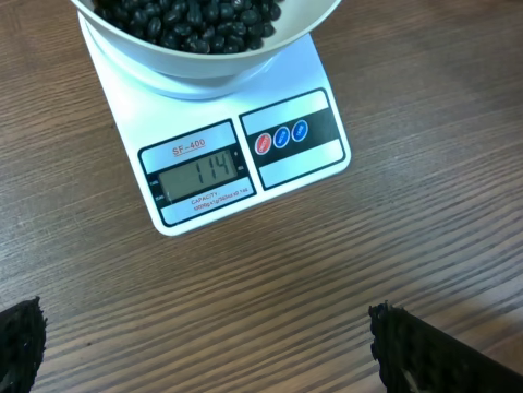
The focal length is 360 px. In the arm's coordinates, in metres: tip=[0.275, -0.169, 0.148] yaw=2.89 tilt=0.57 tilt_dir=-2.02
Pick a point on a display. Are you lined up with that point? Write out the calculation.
Display: at (197, 178)
Spot straight below the gripper: (187, 266)
Gap right in the image ≈ 0.004 m
Gap up in the image ≈ 0.060 m
Image right, in the arm's axes = (cos(yaw), sin(yaw)) = (cos(2.89), sin(2.89)) = (-0.969, 0.249)
Image up, in the arm's axes = (-sin(yaw), cos(yaw)) = (-0.249, -0.969)
Move = gap right · image right + gap up · image up = 0.004 · (-0.969, 0.249) + 0.060 · (-0.249, -0.969) = (-0.019, -0.057) m
New position = tip + move = (0.275, -0.169) + (-0.019, -0.057) = (0.256, -0.226) m
Distance to move = √((-0.019)² + (-0.057)²) = 0.060 m
Lined up (within 0.02 m)? 0.060 ≥ 0.02, so no
